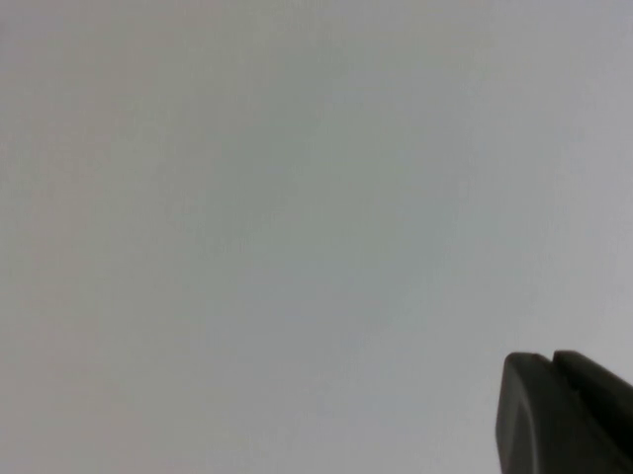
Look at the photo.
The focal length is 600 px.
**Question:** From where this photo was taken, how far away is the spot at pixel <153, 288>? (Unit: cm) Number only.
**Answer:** 49

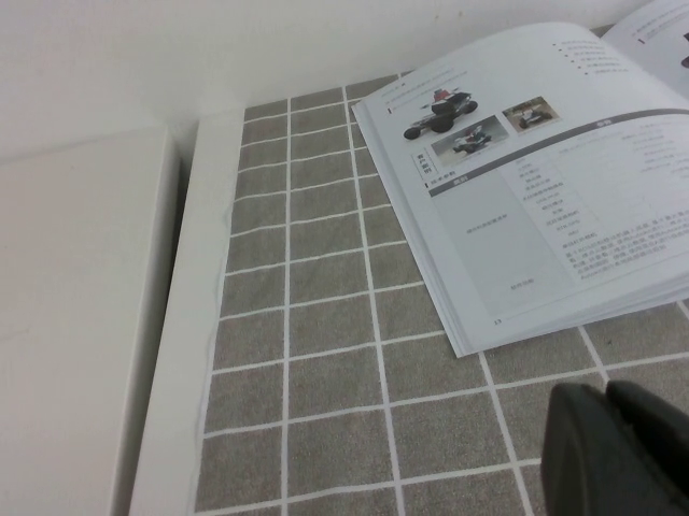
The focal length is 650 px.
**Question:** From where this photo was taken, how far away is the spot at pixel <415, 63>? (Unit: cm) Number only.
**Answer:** 57

